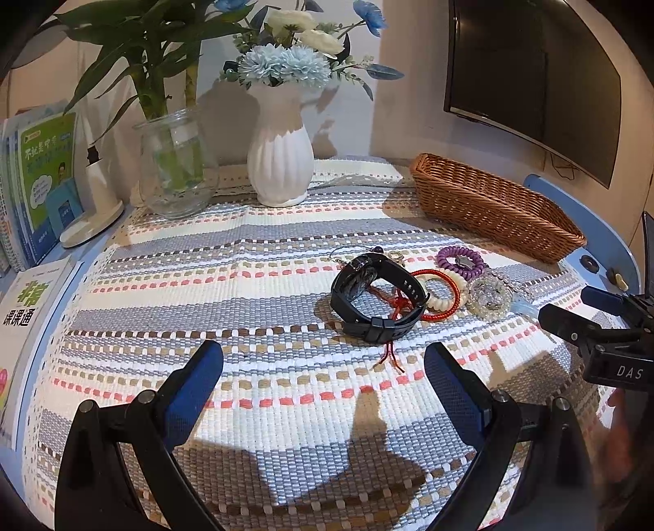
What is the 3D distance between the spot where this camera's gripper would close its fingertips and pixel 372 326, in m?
0.041

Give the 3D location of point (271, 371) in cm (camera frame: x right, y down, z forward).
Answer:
(-3.5, 6.5, 15.3)

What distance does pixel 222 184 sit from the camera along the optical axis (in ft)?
1.261

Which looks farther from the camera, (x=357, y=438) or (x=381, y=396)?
(x=381, y=396)

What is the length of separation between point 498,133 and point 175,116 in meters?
0.656

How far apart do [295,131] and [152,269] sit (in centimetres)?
23.5

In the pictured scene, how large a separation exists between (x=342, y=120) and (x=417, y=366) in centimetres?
41.9

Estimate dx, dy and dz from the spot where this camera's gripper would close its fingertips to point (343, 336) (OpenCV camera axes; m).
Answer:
(0.014, 0.012, 0.047)

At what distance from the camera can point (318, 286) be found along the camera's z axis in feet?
0.717

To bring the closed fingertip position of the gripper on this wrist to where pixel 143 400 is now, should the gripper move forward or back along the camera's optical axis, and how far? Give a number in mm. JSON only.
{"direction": "back", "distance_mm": 71}

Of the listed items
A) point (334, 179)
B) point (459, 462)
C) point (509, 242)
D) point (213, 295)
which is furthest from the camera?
point (334, 179)

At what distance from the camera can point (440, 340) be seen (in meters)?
0.174

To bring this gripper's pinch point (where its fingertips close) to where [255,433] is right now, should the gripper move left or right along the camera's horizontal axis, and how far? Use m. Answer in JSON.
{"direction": "left", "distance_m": 0.039}

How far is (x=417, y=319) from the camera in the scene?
16.4 centimetres

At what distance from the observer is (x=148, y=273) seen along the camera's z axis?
0.222 m

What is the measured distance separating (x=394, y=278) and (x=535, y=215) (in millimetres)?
386

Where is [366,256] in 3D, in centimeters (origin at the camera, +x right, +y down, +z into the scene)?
(3.0, -1.1, 18.1)

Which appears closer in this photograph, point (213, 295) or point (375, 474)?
point (375, 474)

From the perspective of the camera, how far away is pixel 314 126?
400 mm

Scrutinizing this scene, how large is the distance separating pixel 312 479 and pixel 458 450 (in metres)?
0.087

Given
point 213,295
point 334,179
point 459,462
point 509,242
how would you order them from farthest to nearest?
1. point 334,179
2. point 509,242
3. point 213,295
4. point 459,462

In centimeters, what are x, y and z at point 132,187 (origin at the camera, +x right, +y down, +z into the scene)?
(-38.1, -16.7, 37.0)

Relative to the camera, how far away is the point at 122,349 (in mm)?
147

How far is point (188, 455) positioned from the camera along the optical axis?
10.0 cm

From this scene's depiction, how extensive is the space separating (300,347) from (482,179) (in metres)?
0.431

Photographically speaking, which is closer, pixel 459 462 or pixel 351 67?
pixel 459 462

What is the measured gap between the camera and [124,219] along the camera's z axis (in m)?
0.326
